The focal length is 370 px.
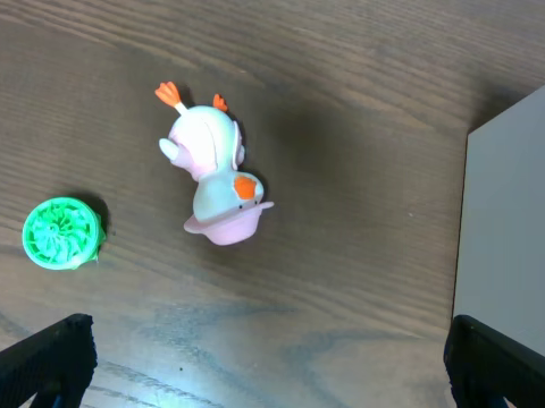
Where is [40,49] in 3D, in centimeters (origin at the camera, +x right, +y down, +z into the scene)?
(-20.2, -13.5, 31.4)

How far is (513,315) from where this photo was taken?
232mm

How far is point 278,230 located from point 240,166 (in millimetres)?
63

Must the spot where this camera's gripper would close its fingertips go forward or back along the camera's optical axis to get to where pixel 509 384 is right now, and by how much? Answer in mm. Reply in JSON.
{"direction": "back", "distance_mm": 28}

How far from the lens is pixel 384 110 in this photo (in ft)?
1.111

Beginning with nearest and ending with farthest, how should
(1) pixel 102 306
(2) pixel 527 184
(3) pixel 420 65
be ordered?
(2) pixel 527 184 < (1) pixel 102 306 < (3) pixel 420 65

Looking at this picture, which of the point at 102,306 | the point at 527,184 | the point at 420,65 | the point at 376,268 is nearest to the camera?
the point at 527,184

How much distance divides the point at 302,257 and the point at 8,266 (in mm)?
225

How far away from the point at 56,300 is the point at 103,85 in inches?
7.11

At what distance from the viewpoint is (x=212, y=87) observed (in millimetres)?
324

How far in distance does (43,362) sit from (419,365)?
0.285 m

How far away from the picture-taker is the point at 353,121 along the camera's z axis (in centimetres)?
33.3

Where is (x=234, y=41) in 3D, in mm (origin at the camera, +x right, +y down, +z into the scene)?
(-35, -150, 337)

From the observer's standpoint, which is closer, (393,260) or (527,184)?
(527,184)

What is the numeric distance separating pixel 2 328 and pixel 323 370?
0.239m

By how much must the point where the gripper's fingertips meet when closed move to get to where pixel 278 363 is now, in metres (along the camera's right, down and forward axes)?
(0.008, 0.087, 0.184)

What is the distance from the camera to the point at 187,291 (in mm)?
283

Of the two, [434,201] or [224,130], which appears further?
[434,201]

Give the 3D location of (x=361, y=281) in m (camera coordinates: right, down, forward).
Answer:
(0.072, 0.063, 0.300)

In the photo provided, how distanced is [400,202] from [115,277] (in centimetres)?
24.1

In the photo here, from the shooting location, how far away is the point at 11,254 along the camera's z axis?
0.897 ft

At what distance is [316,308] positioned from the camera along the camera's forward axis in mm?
291

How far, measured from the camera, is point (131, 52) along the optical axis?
1.060 ft

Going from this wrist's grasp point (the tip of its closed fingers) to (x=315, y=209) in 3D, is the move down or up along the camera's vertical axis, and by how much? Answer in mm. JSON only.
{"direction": "up", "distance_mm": 30}

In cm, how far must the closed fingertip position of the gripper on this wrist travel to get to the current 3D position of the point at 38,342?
5.1

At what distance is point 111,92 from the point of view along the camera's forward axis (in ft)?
1.024
